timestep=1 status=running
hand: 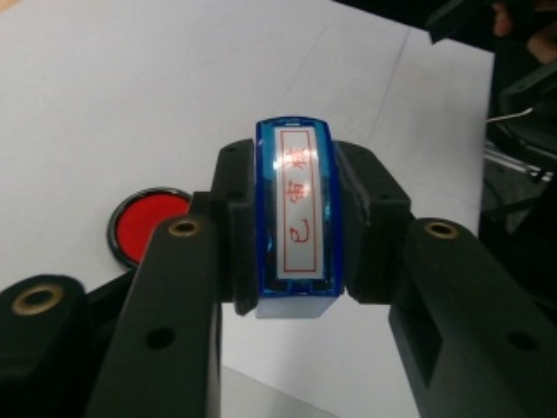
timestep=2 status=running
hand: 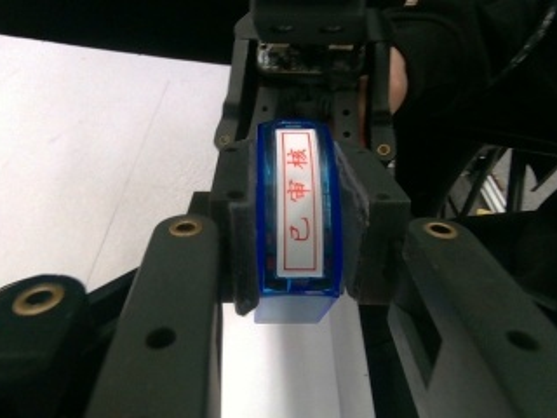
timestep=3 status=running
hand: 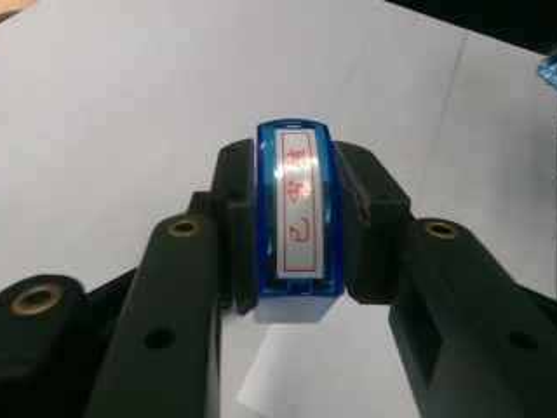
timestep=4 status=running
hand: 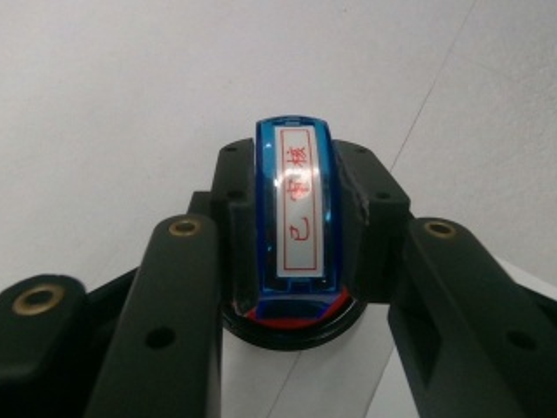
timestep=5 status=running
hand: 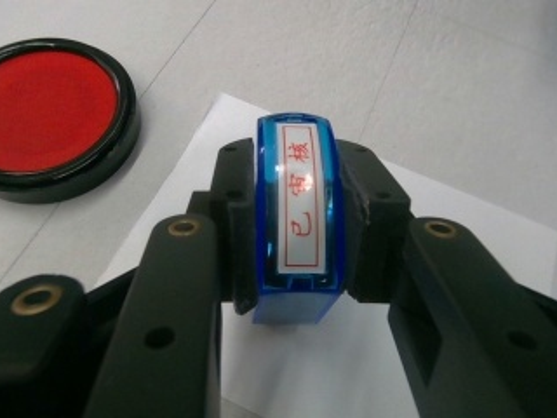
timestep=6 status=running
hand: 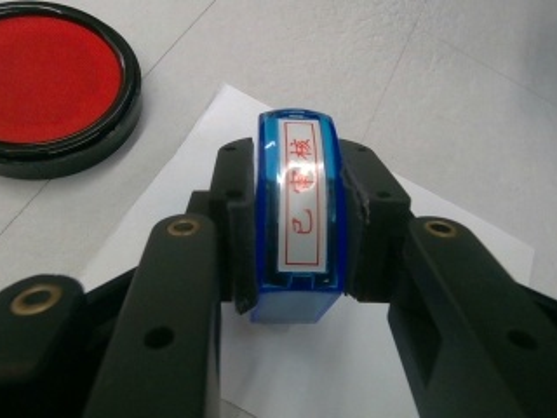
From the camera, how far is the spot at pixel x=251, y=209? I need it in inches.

3.2 inches

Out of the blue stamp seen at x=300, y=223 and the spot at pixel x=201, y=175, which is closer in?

the blue stamp seen at x=300, y=223

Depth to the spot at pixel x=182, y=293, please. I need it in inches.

2.3 inches

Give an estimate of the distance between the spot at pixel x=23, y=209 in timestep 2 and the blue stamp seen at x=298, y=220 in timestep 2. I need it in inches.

11.3 inches

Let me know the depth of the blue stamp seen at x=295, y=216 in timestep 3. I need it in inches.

3.9 inches

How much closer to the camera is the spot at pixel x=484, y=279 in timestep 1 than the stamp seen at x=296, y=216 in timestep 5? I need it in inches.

1.0 inches

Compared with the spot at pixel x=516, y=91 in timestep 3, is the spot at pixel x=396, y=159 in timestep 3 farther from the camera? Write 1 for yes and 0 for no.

0

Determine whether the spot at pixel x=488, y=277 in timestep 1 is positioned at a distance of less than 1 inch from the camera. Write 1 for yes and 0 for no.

0

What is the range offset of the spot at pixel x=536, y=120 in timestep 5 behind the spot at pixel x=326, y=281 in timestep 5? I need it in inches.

3.2 inches

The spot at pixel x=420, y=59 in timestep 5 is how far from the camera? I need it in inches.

7.2 inches

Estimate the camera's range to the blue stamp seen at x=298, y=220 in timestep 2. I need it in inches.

4.2 inches

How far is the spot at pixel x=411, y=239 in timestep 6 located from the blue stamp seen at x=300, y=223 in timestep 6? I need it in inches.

1.1 inches

